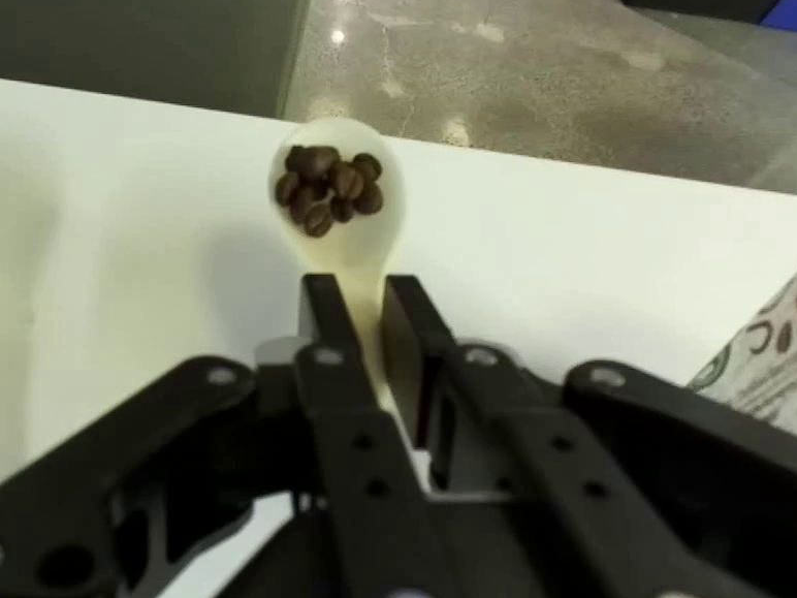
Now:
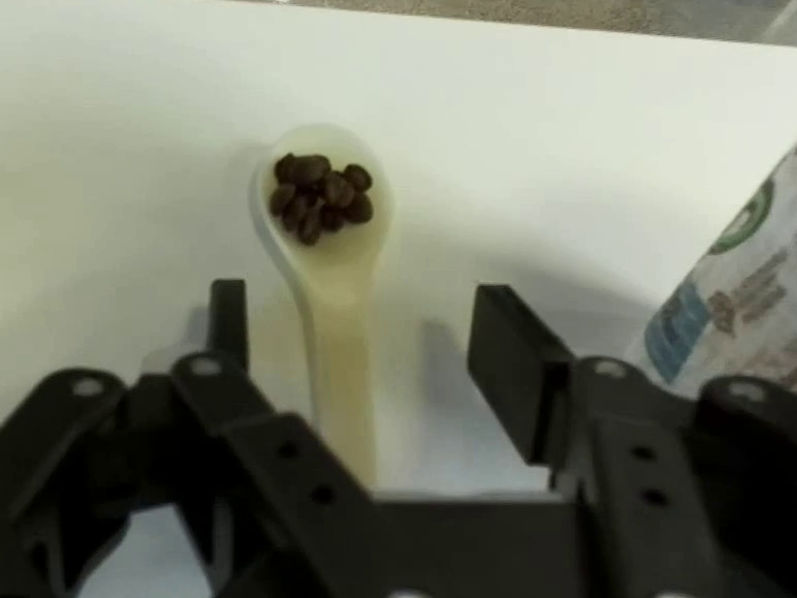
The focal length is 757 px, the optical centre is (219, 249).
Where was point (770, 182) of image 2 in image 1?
[729, 346]
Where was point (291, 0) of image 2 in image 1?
[352, 52]
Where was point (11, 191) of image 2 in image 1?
[157, 281]
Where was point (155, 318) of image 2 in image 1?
hidden
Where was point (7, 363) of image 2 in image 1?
hidden
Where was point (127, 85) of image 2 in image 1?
[243, 197]
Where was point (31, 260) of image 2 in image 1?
[171, 337]
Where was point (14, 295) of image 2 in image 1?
[159, 364]
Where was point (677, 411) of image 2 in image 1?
on the gripper
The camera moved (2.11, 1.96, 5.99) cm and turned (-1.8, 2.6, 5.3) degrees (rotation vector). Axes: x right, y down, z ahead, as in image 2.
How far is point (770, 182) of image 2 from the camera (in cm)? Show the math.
Match in image 1: (729, 346)
Lens distortion: small
Without the rotation = (729, 346) rotated by (1.8, -2.6, -5.3) degrees = (685, 275)
Shift in y = 275 - 182 = 93 px
Pixels from centre = 275 - 249 = 26 px
Depth = (focal length * move down - pixels from centre * move ahead) / shift = (757 * 1.96 - 26 * 5.99) / 93 = (1483.72 - 155.74) / 93 = 1327.98 / 93 = 14.3 cm
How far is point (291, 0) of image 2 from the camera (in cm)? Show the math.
Match in image 1: (352, 52)
Lens distortion: small
Without the rotation = (352, 52) rotated by (1.8, -2.6, -5.3) degrees = (298, 18)
Shift in y = 18 - 0 = 18 px
Pixels from centre = 18 - 249 = -231 px
Depth = (focal length * move down - pixels from centre * move ahead) / shift = (757 * 1.96 - (-231) * 5.99) / 18 = (1483.72 - (-1383.69)) / 18 = 2867.41 / 18 = 159.3 cm
